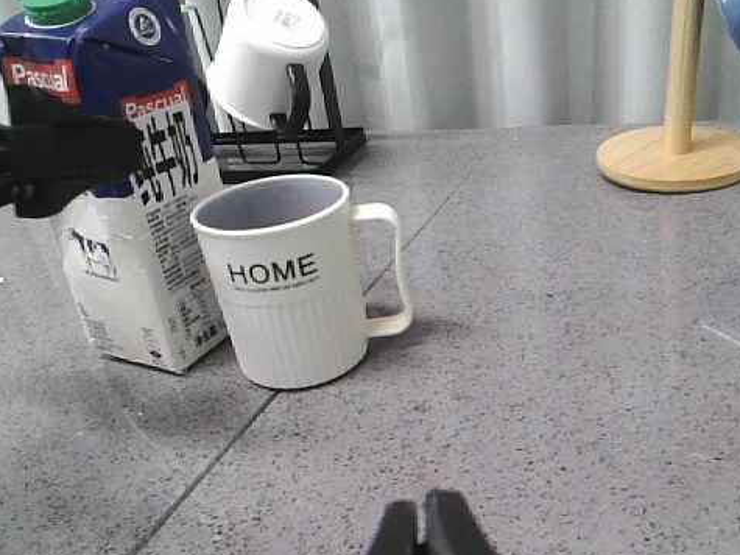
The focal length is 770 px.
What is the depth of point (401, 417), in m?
0.39
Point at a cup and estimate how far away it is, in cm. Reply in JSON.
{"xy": [292, 287], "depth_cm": 38.8}
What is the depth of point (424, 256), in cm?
55.2
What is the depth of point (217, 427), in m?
0.40
